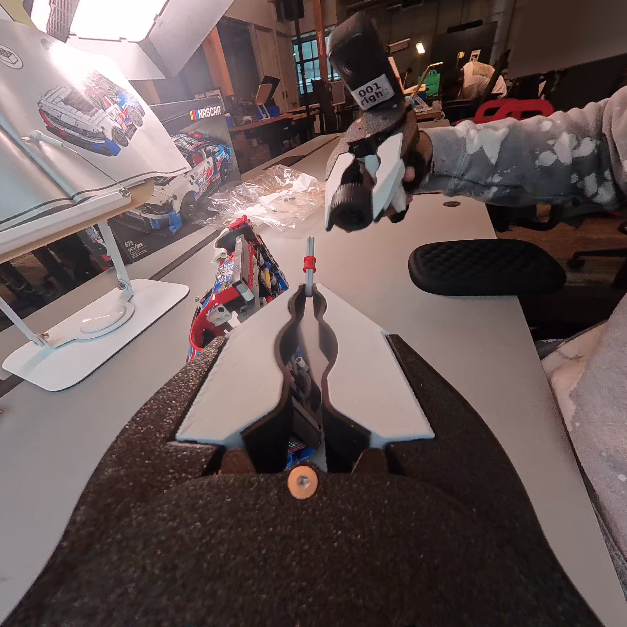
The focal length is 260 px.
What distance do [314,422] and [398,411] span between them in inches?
5.79

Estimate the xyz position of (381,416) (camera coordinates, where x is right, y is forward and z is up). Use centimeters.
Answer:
(1.8, 6.9, -2.7)

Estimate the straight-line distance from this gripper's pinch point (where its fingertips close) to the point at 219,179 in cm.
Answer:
70.0

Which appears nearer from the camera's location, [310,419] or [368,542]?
[368,542]

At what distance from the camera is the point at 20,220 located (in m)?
0.274

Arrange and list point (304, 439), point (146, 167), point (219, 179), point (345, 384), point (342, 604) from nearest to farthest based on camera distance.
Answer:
point (342, 604) → point (345, 384) → point (304, 439) → point (146, 167) → point (219, 179)

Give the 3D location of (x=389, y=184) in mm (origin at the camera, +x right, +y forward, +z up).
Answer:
(72, 250, 122)

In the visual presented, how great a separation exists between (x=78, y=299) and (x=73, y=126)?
11.62 inches

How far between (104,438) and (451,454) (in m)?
0.321

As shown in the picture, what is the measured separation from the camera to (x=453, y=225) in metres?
0.503

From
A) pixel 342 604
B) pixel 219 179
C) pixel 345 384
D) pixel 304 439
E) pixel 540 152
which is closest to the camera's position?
pixel 342 604

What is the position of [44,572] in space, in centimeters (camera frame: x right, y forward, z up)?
(-4.6, 4.5, -4.4)

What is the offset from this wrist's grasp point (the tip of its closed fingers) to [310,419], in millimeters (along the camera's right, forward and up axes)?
(-3, 43, -93)

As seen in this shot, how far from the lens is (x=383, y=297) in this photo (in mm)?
367

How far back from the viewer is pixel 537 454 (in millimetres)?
196

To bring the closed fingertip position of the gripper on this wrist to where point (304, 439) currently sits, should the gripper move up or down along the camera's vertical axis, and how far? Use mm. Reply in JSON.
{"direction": "down", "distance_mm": 102}

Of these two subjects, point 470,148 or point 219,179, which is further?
point 219,179

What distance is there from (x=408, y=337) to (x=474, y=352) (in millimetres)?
66

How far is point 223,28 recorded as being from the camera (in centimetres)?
471.8

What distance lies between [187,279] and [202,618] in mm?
515

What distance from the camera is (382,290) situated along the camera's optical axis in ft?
1.243

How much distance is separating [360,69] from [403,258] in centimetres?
25.5

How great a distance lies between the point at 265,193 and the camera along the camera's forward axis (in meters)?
0.663

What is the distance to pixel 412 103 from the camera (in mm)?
2353

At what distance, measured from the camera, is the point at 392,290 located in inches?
14.79

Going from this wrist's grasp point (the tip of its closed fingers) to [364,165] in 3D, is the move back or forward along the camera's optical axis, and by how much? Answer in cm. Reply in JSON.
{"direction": "forward", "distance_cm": 16.3}

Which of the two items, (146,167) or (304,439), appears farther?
(146,167)
